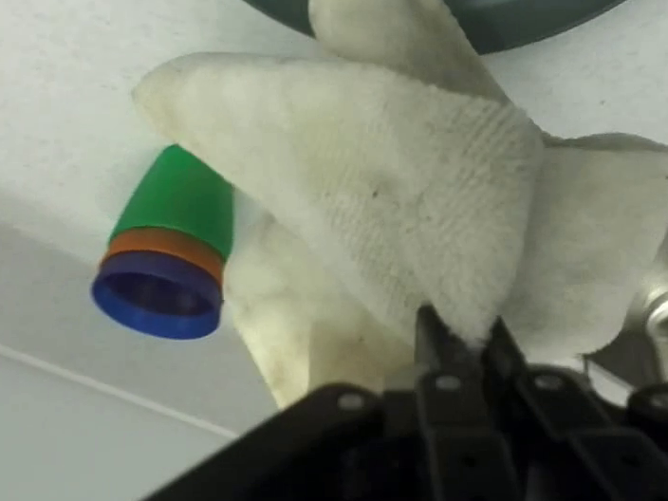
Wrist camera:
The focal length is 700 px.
The towel located at (x=380, y=157) lies at roughly 16.2 centimeters from the camera.
The estimated depth of the point at (x=136, y=9) from the camera is 37.9 centimeters.
The camera sees the point at (x=236, y=413) at a depth of 62.9 centimeters.
The point at (x=408, y=432) is at a depth of 12.1 centimeters.
Along the camera's viewing axis, the point at (x=627, y=218) is 17.5 centimeters out.
Comparing the point at (x=220, y=15) with the point at (x=64, y=134), the nearer to the camera is the point at (x=220, y=15).
The distance of the point at (x=408, y=432) from the towel located at (x=380, y=157) is about 6.7 centimeters.
The straight-line distance between the point at (x=236, y=413) and the point at (x=136, y=9) is 37.5 centimeters.
